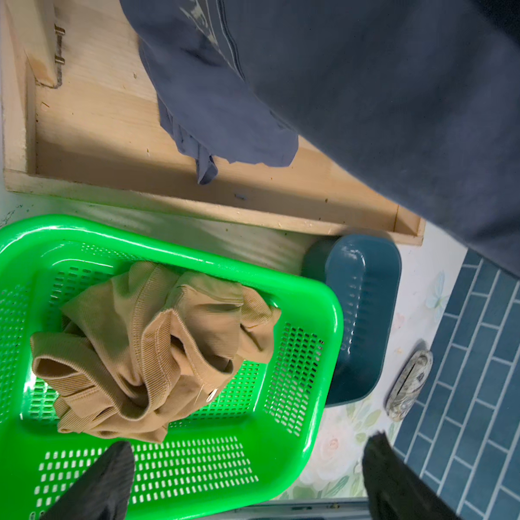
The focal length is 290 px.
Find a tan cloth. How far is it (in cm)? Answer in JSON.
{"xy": [161, 334], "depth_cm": 27.4}
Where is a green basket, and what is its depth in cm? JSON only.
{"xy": [233, 453], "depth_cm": 40.3}
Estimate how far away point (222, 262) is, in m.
0.288
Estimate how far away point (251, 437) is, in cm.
43.0
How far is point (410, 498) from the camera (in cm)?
6.8
